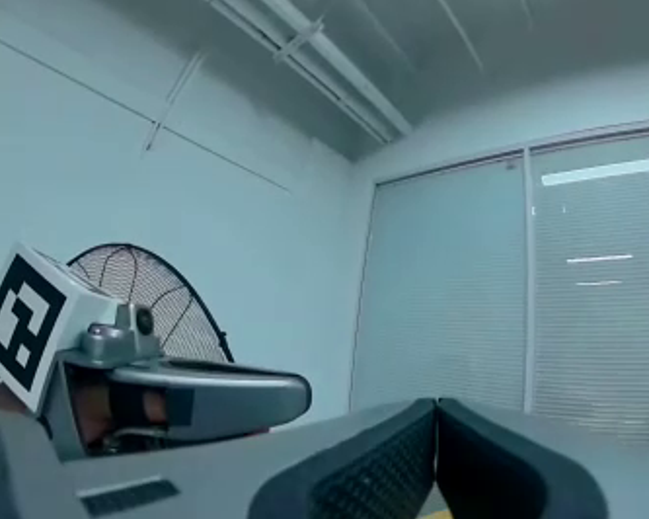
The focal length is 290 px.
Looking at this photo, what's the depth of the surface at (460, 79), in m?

approximately 1.70 m

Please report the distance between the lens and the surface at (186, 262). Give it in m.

approximately 1.52 m

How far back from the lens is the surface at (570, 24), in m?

approximately 1.12 m

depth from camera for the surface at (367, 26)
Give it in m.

approximately 1.91 m

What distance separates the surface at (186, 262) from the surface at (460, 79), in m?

approximately 2.04 m

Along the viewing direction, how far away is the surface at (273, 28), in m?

approximately 1.39 m

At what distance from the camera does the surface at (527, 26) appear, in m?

approximately 1.37 m

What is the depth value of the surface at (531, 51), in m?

approximately 1.32 m

